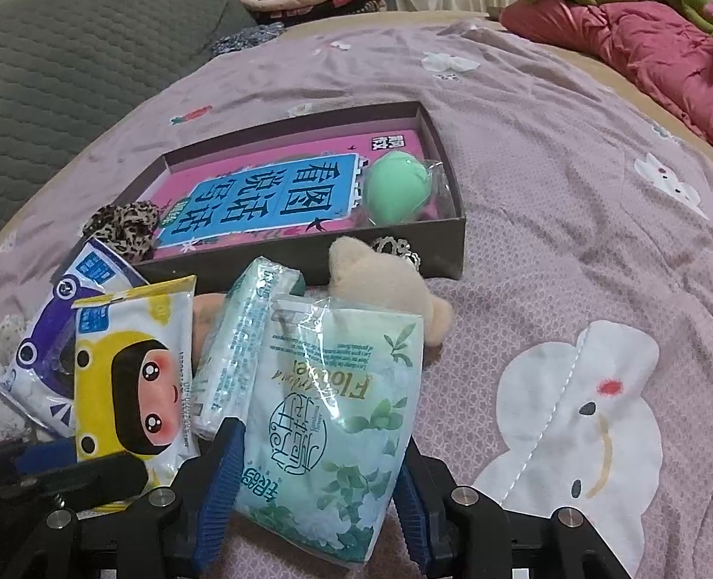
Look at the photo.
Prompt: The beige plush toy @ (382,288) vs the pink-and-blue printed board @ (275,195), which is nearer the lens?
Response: the beige plush toy

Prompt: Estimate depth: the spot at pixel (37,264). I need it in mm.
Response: 308 mm

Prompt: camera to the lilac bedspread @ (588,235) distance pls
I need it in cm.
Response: 20.8 cm

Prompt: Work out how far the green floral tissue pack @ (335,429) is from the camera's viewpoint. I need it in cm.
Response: 9.2 cm

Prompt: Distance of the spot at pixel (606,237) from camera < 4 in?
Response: no

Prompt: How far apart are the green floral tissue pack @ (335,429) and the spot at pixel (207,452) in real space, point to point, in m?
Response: 0.036 m

